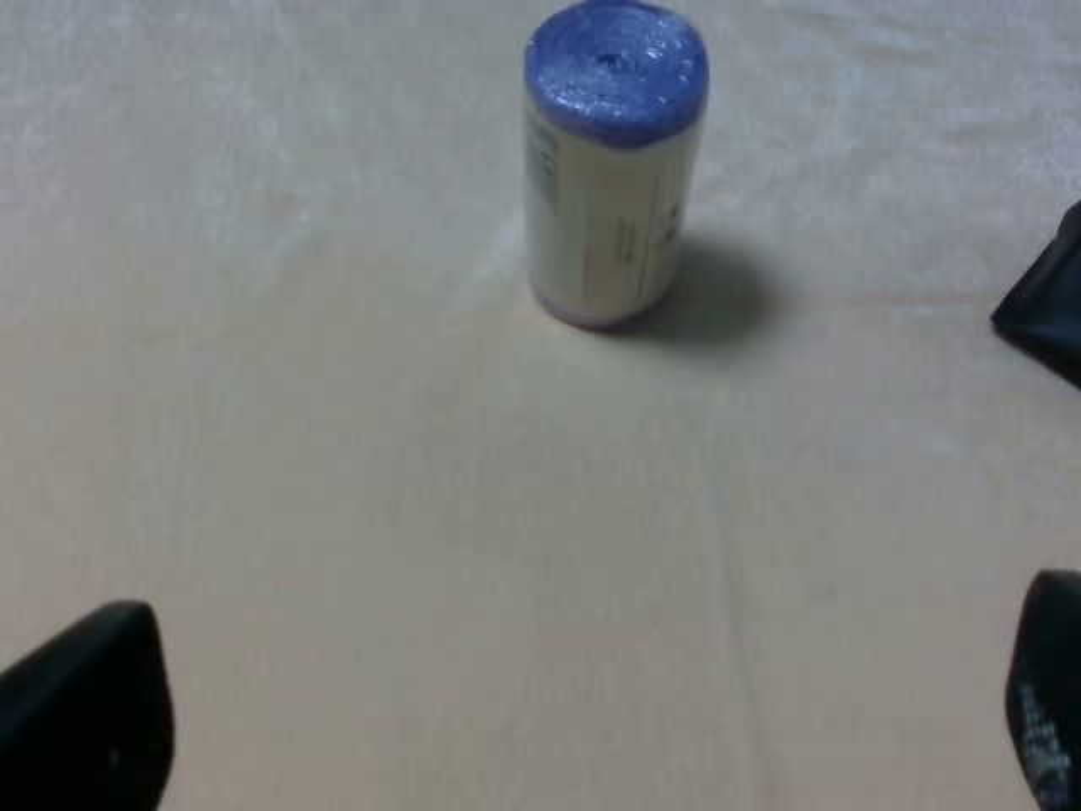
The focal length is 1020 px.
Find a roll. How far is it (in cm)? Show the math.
Pixel: (612, 164)
Endpoints: (526, 163), (695, 163)
Size in the image = 695 − 526 = 169 px
Physical size ≈ 5.8 cm
Distance from the camera = focal length × physical size ÷ size in the image = 1020 × 5.8 ÷ 169 = 35.0 cm
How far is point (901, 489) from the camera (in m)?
0.37
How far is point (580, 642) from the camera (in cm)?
32.3
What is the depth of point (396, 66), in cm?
47.2
